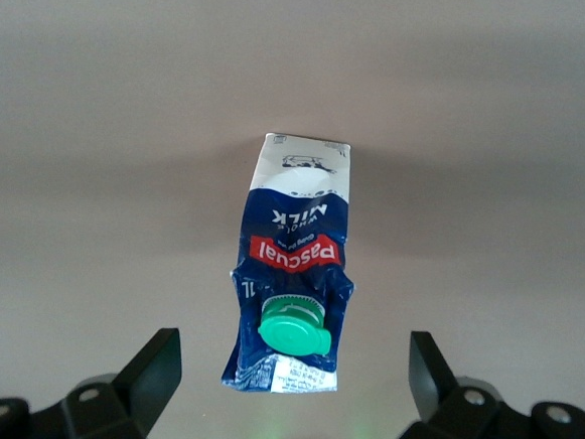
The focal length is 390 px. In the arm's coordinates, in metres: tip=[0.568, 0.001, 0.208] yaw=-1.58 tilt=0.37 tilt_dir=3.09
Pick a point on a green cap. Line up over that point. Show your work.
Green cap: pixel (292, 325)
Where the gripper would land: (301, 309)
Error right in the image ~ -0.004 m
Error up in the image ~ -0.006 m
Image right, in the arm's axes = (cos(yaw), sin(yaw)) = (cos(-1.58), sin(-1.58)) = (-0.009, -1.000)
Image up, in the arm's axes = (-sin(yaw), cos(yaw)) = (1.000, -0.009)
Move = error right * image right + error up * image up = -0.004 * (-0.009, -1.000) + (-0.006) * (1.000, -0.009) = (-0.006, 0.004) m
Target = tip + move = (0.568, 0.001) + (-0.006, 0.004) = (0.562, 0.005) m
Length of the move = sqrt((-0.006)**2 + 0.004**2) = 0.007 m
Lined up to begin with (within 0.02 m)? 0.007 < 0.02, so yes
